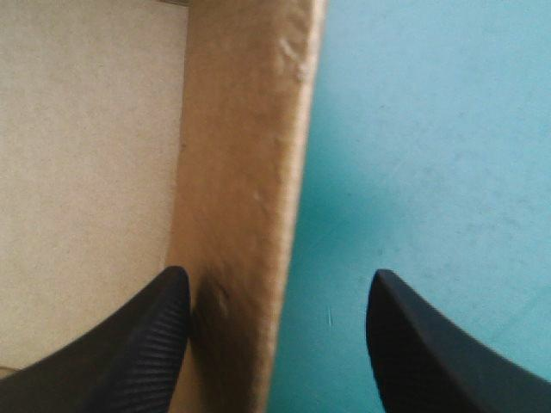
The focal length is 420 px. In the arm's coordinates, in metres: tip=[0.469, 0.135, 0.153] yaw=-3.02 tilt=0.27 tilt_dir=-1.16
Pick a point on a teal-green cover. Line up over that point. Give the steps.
Teal-green cover: pixel (430, 129)
Where the gripper would land: (288, 246)
Gap right in the picture ~ 0.057 m
Gap up in the picture ~ 0.052 m
Picture right, in the arm's axes = (cos(yaw), sin(yaw)) = (cos(-3.02), sin(-3.02)) = (-0.993, -0.121)
Picture up, in the arm's axes = (-sin(yaw), cos(yaw)) = (0.121, -0.993)
Move = gap right * picture right + gap up * picture up = 0.057 * (-0.993, -0.121) + 0.052 * (0.121, -0.993) = (-0.050, -0.059) m
Target = tip + move = (0.469, 0.135) + (-0.050, -0.059) = (0.419, 0.076) m
Length of the move = sqrt((-0.050)**2 + (-0.059)**2) = 0.077 m
Already lined up (within 0.02 m)? 0.077 >= 0.02, so no
